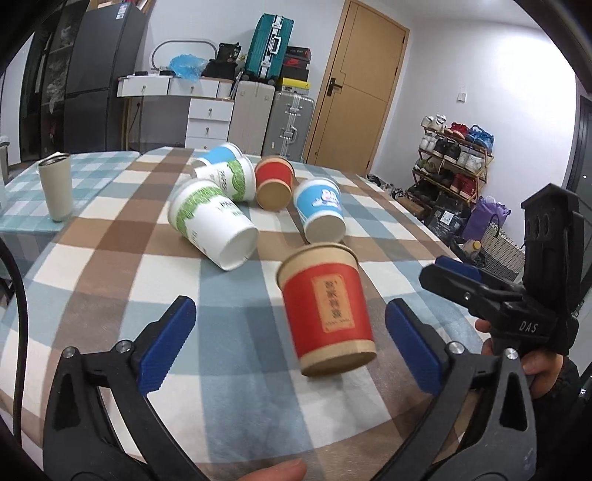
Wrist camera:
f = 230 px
The red cup at <328, 311> or the point at <402, 79>: which one is nearer the camera?
The red cup at <328, 311>.
Can you tell me whether the blue cup at <322, 208> or the checked table at <111, 258> is closer to the camera?
The checked table is nearer the lens.
How far is the point at <287, 419> from me, looking through this camera?
Maybe 5.2 inches.
Find the real distance, not the image one, between the white-and-green cup at <213, 223> and the checked table at <111, 258>.
It's about 5.6 inches.
Say the depth of the white-and-green cup at <213, 223>.
Somewhere near 9.1 inches.
Is the point at <417, 128> at a shallower depth than the point at <131, 275>? Write 1 for yes and 0 for no.
0
Let me know how far beyond the point at <270, 410> the point at <331, 129> sits along the viewing direction.
It's 99.8 inches farther away.
